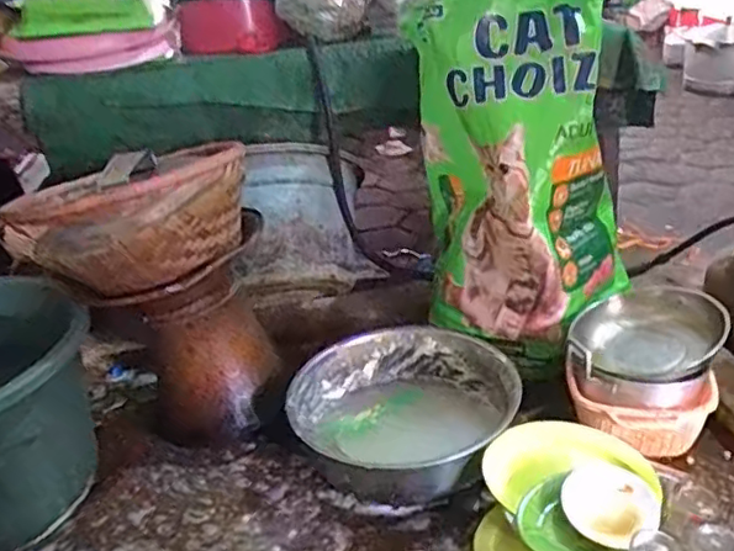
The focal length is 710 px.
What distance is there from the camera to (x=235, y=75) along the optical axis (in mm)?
1449

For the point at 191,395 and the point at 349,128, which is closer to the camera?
the point at 191,395

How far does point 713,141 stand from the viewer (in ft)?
8.383

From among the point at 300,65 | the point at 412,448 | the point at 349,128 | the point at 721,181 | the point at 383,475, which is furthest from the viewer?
the point at 349,128

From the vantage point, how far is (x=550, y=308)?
1.204m

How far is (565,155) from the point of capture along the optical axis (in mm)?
1129

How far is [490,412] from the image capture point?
1.269 metres

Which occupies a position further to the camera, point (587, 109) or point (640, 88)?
point (640, 88)

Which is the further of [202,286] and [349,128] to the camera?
[349,128]

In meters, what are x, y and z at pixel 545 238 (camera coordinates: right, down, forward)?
(0.296, -0.061, 1.160)

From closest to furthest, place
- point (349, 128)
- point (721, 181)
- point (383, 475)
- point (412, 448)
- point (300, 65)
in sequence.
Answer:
point (383, 475) < point (412, 448) < point (300, 65) < point (721, 181) < point (349, 128)

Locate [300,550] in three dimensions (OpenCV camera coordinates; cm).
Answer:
(-9.9, 40.9, 104.7)

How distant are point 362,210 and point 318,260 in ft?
2.170

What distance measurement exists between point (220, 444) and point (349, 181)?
58.7cm

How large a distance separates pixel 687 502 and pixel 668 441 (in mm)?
205

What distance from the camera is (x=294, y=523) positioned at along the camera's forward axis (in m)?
1.090

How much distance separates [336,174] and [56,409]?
686 millimetres

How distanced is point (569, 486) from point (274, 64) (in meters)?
0.976

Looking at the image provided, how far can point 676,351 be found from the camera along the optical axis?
1100 mm

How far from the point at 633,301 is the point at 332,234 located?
60.9cm

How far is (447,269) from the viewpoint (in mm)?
1329

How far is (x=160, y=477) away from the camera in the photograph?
1.219m

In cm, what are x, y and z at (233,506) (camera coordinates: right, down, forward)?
(-21.3, 37.0, 113.5)
